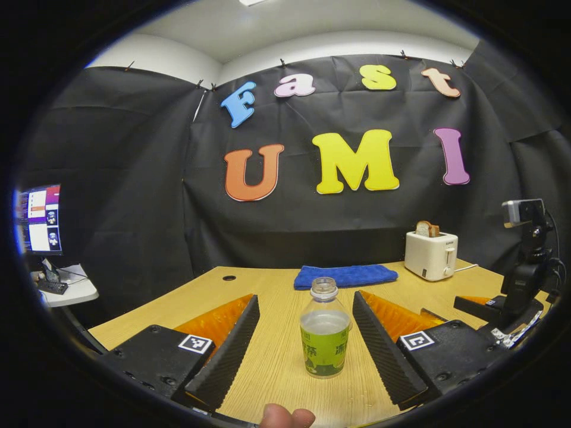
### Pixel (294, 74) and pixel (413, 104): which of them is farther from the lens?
Pixel (294, 74)

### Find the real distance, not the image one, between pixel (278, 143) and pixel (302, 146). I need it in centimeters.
About 11 cm

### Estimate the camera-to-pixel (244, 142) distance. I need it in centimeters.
About 83 cm

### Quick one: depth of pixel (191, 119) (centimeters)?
About 95 cm

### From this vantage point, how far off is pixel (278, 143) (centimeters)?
About 77 cm

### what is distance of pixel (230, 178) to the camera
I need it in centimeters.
About 81 cm

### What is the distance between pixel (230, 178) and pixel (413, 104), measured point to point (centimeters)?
About 95 cm

